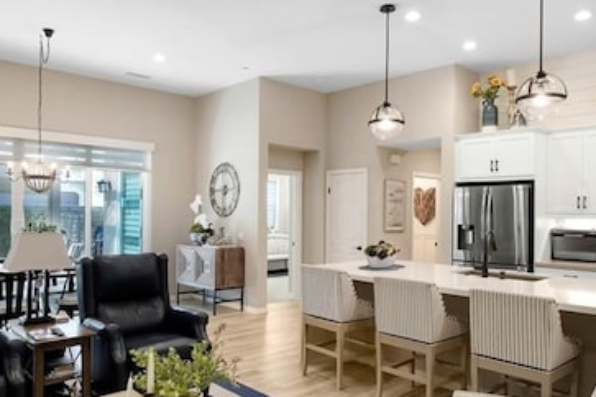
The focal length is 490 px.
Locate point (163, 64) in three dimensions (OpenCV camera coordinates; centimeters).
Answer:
(-170, -168, 649)

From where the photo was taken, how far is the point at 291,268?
795cm

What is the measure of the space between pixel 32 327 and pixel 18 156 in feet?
12.9

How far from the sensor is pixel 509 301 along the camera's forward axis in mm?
2805

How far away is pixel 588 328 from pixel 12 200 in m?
6.69

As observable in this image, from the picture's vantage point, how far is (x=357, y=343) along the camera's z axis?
4442 millimetres

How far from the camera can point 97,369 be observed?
353 centimetres

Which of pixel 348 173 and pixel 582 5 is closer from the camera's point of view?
pixel 582 5

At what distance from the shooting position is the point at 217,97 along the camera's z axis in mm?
7802

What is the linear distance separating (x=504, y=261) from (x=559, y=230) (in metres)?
0.67

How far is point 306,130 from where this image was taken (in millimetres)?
7558

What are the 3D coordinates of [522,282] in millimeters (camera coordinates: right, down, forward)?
(1657, 625, 3522)

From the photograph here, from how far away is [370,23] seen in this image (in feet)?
16.2

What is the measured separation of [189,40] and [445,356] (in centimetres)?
417

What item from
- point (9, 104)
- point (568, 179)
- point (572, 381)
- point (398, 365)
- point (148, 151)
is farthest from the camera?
point (148, 151)

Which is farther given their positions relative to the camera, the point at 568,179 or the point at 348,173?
the point at 348,173

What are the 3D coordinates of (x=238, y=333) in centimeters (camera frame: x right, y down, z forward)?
(-68, 160, 570)

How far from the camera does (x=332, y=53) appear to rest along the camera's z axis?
5872mm

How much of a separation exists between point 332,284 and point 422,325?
2.86 ft

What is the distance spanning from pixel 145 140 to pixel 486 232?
16.8 feet

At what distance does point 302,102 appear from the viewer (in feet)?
24.7

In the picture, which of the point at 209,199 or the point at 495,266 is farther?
the point at 209,199

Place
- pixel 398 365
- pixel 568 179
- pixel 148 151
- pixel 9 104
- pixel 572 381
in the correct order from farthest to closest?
pixel 148 151, pixel 9 104, pixel 568 179, pixel 398 365, pixel 572 381
